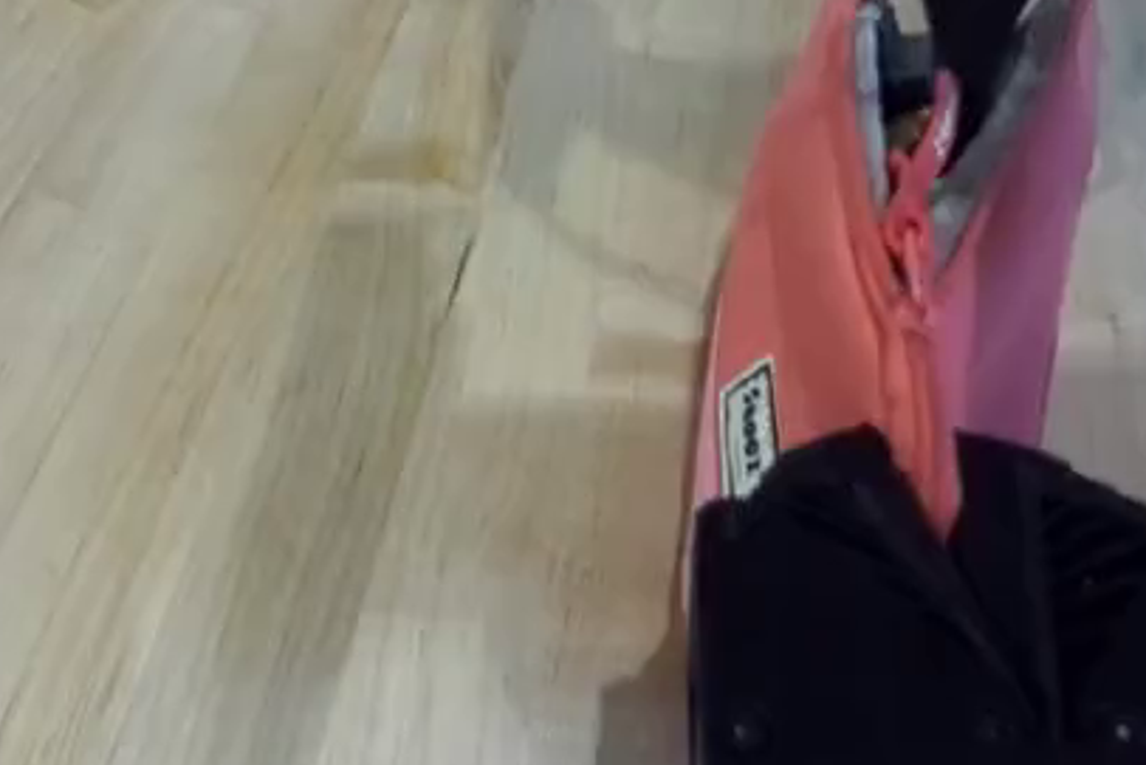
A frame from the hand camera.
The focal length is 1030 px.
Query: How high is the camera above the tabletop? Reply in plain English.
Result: The camera is 254 mm above the tabletop.
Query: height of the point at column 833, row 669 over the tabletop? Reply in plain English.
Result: Measured up from the tabletop, the point at column 833, row 669 is at 160 mm.
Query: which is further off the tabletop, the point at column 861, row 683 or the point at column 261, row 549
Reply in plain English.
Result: The one that's higher is the point at column 861, row 683.
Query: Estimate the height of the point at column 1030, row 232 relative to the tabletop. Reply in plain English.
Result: Relative to the tabletop, the height of the point at column 1030, row 232 is 98 mm.
